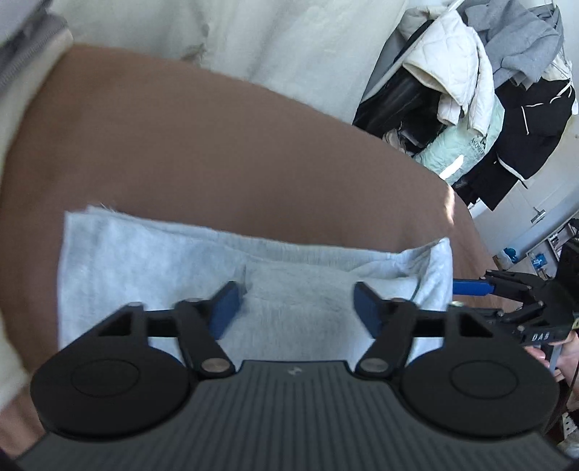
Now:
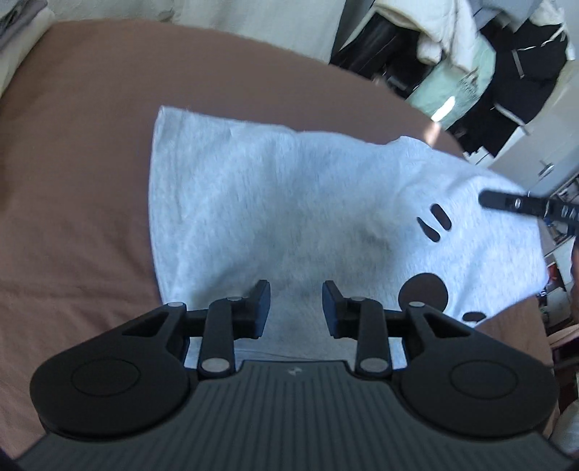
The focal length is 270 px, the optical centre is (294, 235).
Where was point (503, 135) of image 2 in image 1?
[503, 188]
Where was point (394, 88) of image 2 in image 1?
[404, 142]
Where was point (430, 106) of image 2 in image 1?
[440, 164]
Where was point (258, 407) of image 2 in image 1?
on the gripper
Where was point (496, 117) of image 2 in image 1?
[498, 170]
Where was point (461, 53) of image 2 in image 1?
[479, 115]
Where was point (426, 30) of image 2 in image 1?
[452, 94]
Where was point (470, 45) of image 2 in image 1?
[489, 108]
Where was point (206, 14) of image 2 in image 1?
[240, 59]
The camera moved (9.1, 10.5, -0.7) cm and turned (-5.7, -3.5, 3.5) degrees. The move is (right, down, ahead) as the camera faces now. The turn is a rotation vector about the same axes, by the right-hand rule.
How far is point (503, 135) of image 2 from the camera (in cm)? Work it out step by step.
Same point in image 1: (503, 188)
Lens distortion: too large to triangulate
Depth ≈ 110.1 cm
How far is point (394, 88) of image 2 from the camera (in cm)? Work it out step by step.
Same point in image 1: (404, 142)
Lens distortion: too large to triangulate
Depth ≈ 98.8 cm
